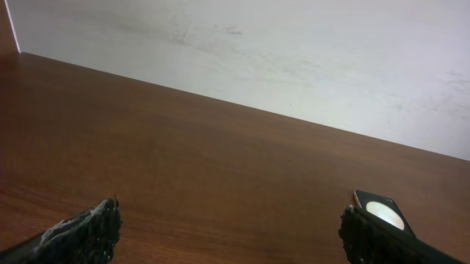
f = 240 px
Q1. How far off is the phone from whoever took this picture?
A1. 39 cm.

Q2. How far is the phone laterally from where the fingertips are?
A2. 24 cm right.

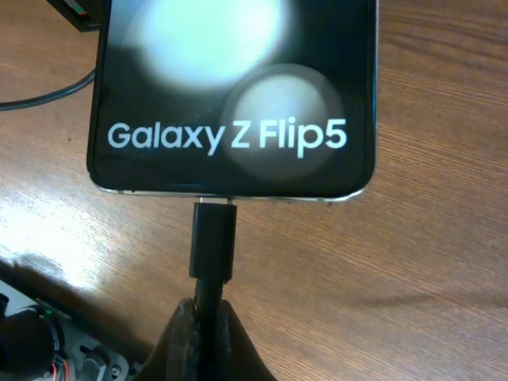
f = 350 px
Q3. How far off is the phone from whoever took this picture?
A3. 8 cm.

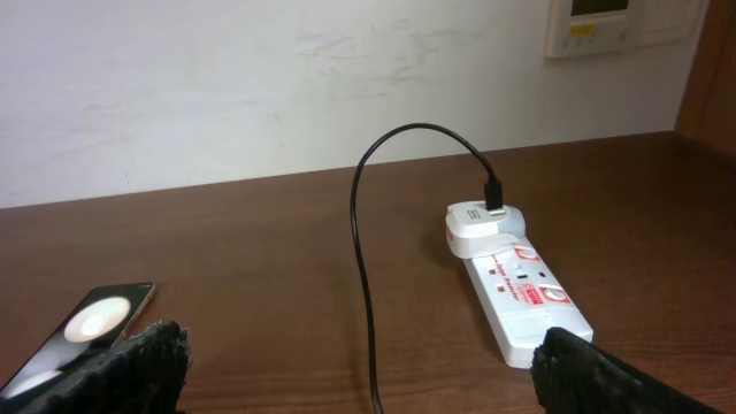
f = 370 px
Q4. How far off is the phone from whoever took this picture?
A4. 34 cm.

